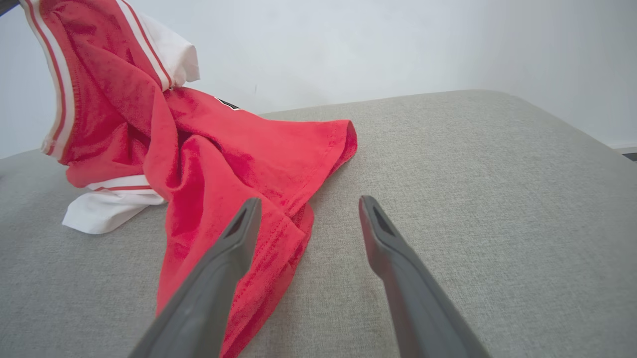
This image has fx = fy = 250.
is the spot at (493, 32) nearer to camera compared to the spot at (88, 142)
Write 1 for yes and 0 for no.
0
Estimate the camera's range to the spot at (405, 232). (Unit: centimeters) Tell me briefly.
The estimated depth of the spot at (405, 232) from the camera is 18.5cm.
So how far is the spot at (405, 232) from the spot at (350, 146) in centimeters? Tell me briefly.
The estimated distance from the spot at (350, 146) to the spot at (405, 232) is 11.3cm.
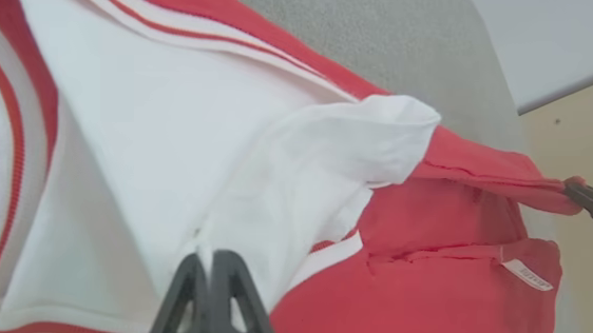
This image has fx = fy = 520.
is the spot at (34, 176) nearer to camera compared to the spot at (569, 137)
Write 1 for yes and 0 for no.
1
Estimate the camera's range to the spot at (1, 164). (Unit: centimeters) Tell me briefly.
The estimated depth of the spot at (1, 164) from the camera is 14.5cm.
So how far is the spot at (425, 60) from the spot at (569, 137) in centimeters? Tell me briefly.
The estimated distance from the spot at (569, 137) to the spot at (425, 60) is 100.1cm.
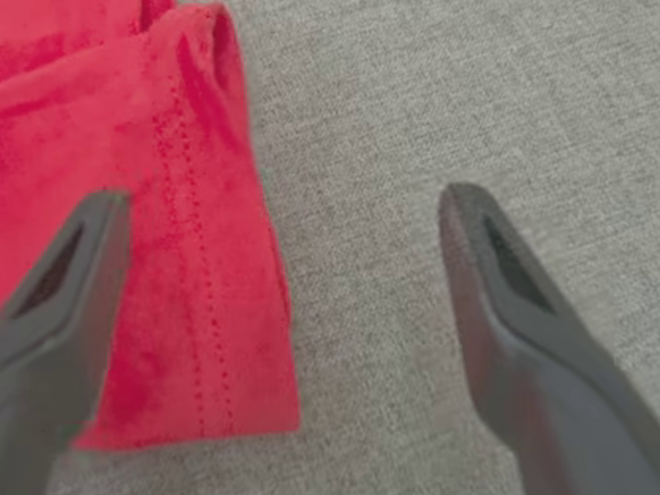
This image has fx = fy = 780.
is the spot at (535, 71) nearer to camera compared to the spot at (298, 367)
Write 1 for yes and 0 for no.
0
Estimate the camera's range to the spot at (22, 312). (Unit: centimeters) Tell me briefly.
The estimated depth of the spot at (22, 312) from the camera is 8.6cm.
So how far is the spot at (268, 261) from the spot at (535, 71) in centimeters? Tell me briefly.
The estimated distance from the spot at (535, 71) to the spot at (268, 261) is 8.2cm.
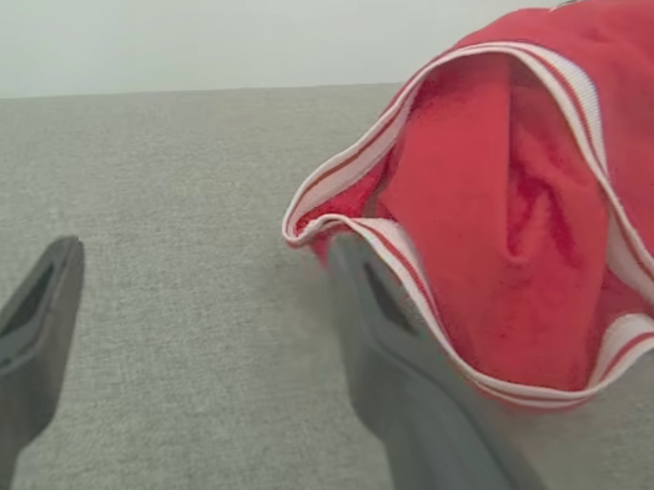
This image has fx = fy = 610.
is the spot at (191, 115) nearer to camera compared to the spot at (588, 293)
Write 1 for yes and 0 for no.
0
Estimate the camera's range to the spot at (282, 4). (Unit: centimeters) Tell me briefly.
The estimated depth of the spot at (282, 4) from the camera is 63.3cm.
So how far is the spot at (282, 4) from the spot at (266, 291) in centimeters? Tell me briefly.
The estimated distance from the spot at (266, 291) to the spot at (282, 4) is 46.0cm.
